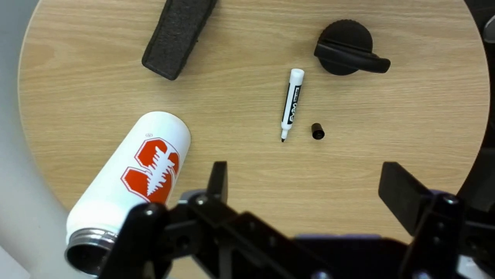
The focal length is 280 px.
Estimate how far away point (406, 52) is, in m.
0.378
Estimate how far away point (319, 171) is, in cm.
49.1
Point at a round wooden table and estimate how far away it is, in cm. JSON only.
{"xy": [239, 89], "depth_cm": 41.4}
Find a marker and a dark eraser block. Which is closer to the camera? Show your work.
Marker: pixel (292, 100), depth: about 40.2 cm
Dark eraser block: pixel (179, 38), depth: about 35.1 cm
Compare the depths: 35.1 < 40.2
Closer: dark eraser block
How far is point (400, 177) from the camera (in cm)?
13.9
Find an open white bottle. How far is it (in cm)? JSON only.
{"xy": [115, 182], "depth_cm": 30.1}
